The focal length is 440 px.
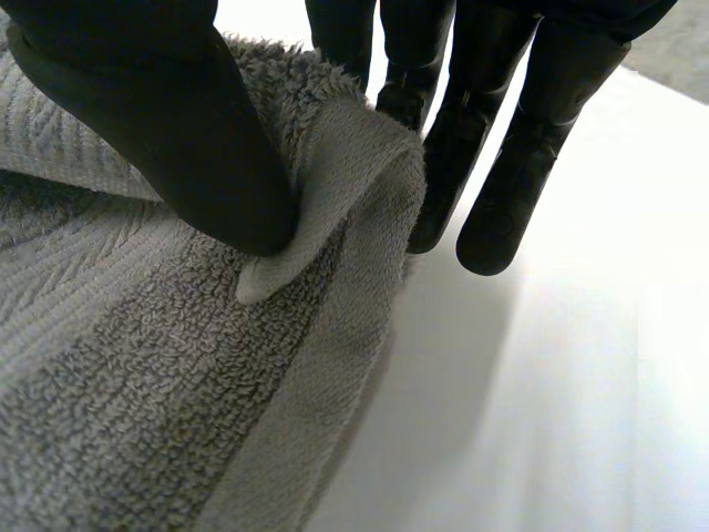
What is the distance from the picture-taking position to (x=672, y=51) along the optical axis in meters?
0.482

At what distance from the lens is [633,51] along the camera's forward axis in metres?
0.497

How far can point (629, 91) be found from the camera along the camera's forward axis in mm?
456
